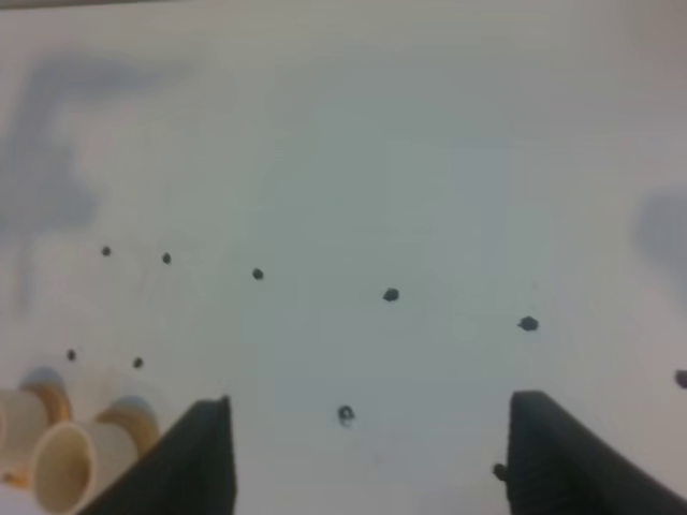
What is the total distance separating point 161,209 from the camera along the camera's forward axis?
0.47 metres

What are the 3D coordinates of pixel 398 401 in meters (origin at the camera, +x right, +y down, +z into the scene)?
(0.028, 0.076, 0.348)

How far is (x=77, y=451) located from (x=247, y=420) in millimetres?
110

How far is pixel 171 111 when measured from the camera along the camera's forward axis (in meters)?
0.49

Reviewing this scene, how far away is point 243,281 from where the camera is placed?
41.6cm

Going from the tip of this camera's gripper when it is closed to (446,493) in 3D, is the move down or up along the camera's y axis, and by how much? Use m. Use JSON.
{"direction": "down", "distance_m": 0.085}

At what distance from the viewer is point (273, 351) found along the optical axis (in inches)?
15.43

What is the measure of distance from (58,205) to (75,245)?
44 mm

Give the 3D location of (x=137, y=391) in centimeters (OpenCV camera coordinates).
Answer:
(-13.6, 8.6, 42.9)

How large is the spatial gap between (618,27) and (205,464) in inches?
13.39

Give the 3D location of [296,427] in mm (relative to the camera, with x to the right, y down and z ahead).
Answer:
(-28, 95, 371)

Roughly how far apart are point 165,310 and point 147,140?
136 millimetres

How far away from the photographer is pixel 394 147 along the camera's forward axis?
0.39 meters

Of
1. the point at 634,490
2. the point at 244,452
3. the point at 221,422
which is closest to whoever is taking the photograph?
the point at 634,490

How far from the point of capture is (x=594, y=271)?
1.061 ft

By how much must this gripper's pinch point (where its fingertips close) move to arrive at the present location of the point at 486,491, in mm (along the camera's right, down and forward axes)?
(65, 82, 196)

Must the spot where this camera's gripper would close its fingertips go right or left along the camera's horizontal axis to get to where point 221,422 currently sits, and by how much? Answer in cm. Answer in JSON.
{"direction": "left", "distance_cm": 2.3}

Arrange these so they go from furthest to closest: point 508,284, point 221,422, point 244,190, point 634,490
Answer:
point 244,190, point 508,284, point 221,422, point 634,490

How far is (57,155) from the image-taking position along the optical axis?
53.3 cm

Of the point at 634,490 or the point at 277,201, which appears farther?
the point at 277,201

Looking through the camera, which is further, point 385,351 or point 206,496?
point 385,351

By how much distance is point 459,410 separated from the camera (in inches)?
13.11

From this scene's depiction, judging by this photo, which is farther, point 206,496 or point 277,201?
point 277,201

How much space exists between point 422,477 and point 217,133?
0.884 ft

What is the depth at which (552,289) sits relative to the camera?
13.00 inches

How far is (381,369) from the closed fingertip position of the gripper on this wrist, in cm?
24.0

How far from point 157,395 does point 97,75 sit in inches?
10.86
